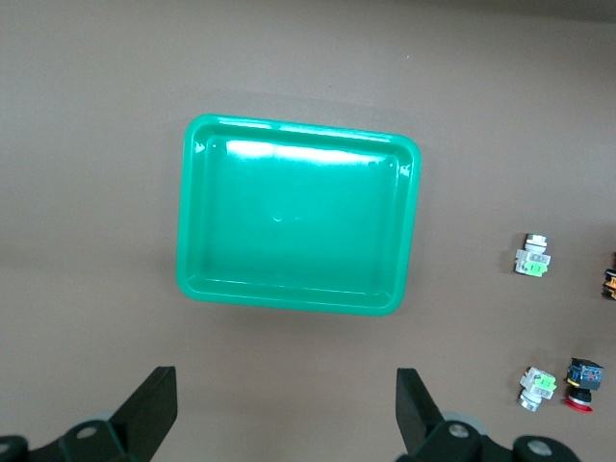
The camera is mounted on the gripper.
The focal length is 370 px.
What's the green tray's width in m? Roughly is fine. Number only.
Answer: 0.33
Along the viewing direction, how far away is the red cap in m? Roughly is fine. Number only.
Answer: 0.59
depth of the green tray
Give it in m. Roughly is fine. Number only.
Answer: 0.56
